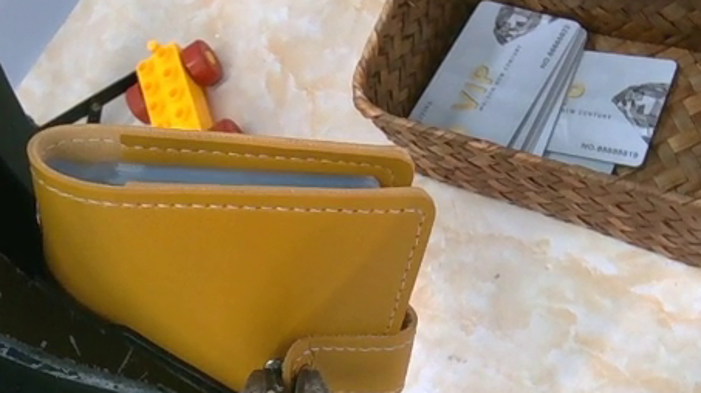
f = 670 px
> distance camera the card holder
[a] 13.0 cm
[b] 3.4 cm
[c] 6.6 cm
[a] 13.0 cm
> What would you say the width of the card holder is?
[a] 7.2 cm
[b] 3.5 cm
[a] 7.2 cm
